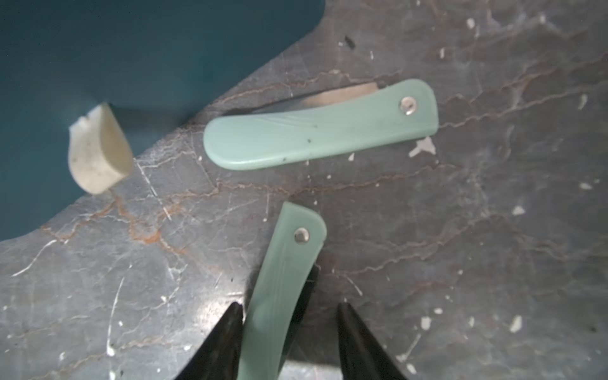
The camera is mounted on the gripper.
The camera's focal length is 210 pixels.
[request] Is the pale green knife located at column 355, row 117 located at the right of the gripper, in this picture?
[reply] yes
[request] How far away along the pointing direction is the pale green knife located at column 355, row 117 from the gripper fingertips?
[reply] The along-axis distance from the fingertips to the pale green knife located at column 355, row 117 works out to 2.8cm.
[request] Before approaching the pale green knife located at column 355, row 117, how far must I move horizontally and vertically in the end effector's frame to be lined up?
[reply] Aligning the claw with the pale green knife located at column 355, row 117 in the gripper's frame takes 2.5cm right and 7.4cm up.
